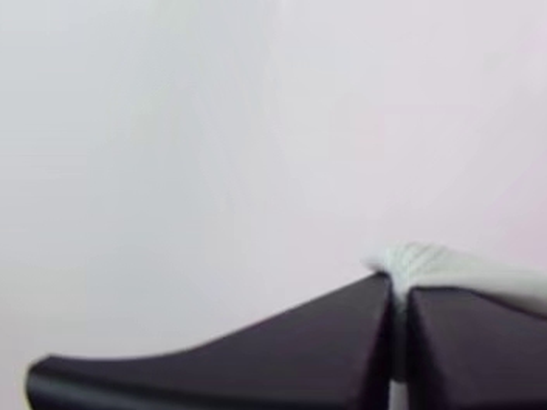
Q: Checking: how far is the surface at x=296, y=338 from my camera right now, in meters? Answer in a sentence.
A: Along the camera's viewing axis, the surface at x=296, y=338 is 0.066 meters out.
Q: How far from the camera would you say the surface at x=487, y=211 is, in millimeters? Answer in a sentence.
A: In camera coordinates, the surface at x=487, y=211 has a depth of 501 millimeters.
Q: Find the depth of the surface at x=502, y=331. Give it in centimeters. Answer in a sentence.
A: The camera sees the surface at x=502, y=331 at a depth of 6.2 centimeters.
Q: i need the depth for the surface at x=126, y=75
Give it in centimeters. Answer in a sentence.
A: The depth of the surface at x=126, y=75 is 52.2 centimeters.
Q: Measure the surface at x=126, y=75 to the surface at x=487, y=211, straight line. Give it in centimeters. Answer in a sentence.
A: The direct distance between the surface at x=126, y=75 and the surface at x=487, y=211 works out to 38.8 centimeters.
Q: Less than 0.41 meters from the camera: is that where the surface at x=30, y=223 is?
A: no
